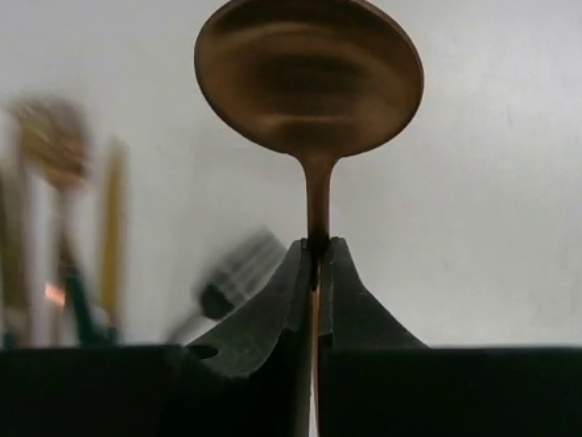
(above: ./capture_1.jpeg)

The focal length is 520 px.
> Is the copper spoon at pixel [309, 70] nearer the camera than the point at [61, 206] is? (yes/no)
Yes
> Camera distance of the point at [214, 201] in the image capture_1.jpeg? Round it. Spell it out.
Thirty-two centimetres
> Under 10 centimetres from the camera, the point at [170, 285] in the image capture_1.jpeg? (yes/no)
No
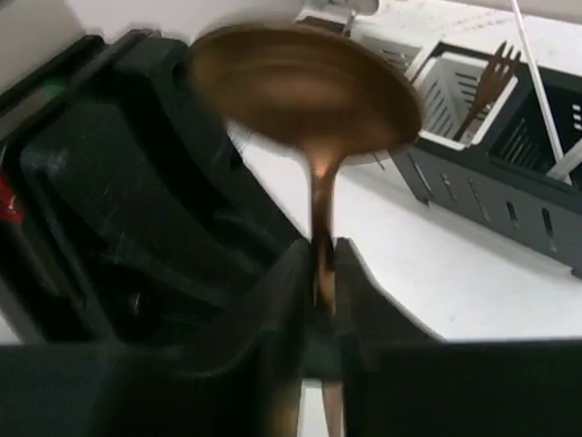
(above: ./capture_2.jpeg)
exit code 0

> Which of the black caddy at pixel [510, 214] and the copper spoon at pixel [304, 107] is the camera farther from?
The black caddy
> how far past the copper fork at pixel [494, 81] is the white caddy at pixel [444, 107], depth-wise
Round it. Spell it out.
Eight centimetres
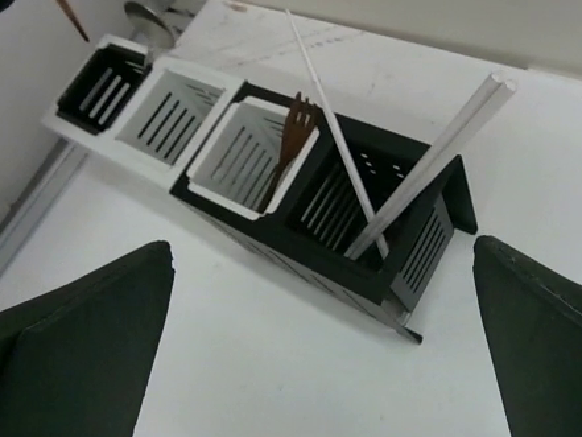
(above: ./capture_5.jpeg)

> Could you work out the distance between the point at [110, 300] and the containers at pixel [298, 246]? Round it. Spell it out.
Twenty-three centimetres
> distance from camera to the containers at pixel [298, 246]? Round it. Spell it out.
Thirty-four centimetres
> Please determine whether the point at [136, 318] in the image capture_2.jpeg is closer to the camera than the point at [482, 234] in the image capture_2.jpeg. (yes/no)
Yes
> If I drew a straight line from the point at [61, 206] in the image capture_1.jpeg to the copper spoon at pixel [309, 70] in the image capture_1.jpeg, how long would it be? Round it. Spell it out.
Twenty-seven centimetres
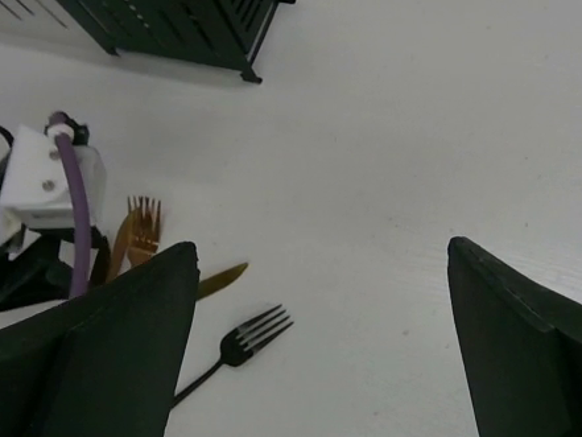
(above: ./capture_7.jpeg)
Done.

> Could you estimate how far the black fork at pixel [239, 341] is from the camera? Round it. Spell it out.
Forty-three centimetres
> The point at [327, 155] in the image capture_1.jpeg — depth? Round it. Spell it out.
Thirteen centimetres
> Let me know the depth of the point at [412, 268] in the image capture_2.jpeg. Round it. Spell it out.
Fifty-one centimetres
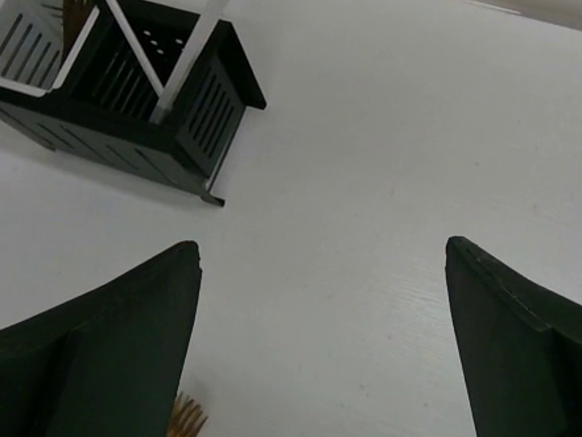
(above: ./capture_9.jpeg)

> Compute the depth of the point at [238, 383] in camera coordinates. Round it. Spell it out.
Forty-three centimetres
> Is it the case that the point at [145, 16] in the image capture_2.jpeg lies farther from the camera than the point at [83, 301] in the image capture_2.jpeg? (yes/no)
Yes
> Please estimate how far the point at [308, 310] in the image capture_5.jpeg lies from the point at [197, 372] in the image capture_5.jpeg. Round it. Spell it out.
Eleven centimetres
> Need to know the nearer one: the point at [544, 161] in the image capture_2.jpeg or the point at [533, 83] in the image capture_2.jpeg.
The point at [533, 83] in the image capture_2.jpeg
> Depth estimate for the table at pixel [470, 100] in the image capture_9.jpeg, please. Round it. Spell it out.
Forty-six centimetres
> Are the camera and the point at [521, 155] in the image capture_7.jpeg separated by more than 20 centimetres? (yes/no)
Yes
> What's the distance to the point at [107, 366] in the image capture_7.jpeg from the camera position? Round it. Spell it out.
Ten centimetres
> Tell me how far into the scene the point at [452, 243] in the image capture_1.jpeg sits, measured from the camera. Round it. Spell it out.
Thirty centimetres
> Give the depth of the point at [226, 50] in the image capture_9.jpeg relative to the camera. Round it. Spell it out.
Thirty-nine centimetres
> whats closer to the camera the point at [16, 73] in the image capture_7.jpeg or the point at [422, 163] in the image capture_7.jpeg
The point at [422, 163] in the image capture_7.jpeg
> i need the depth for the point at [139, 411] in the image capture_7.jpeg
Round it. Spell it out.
Eleven centimetres
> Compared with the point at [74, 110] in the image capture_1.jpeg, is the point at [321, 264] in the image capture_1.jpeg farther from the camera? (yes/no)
No
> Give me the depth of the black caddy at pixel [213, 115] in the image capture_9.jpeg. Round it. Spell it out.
Forty-one centimetres
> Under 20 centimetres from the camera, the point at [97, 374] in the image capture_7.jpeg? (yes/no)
Yes
